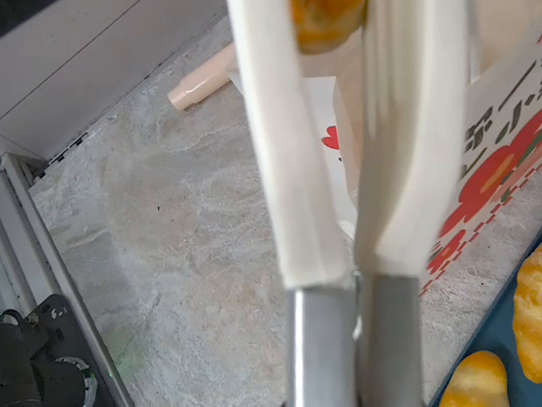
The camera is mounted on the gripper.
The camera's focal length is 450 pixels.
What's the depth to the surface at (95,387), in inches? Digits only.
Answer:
19.1
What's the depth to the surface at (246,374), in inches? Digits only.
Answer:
17.5
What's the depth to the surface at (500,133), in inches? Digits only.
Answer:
8.8
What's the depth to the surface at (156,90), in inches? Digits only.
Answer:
23.4
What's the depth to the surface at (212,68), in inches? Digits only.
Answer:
21.2
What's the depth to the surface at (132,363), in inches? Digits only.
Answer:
19.4
